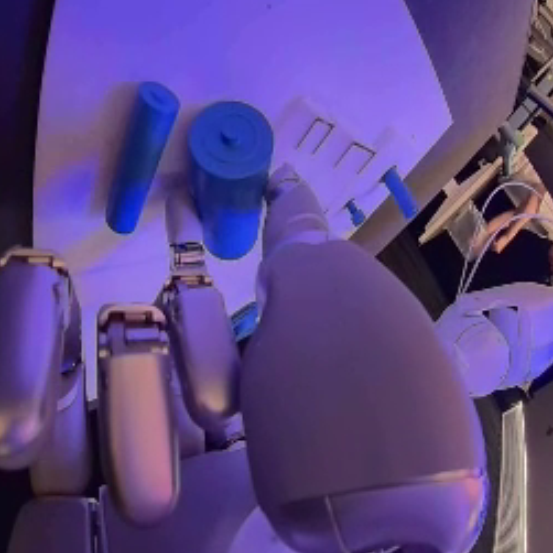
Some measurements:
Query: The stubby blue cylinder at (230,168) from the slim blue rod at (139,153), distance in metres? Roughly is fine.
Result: ~0.03 m
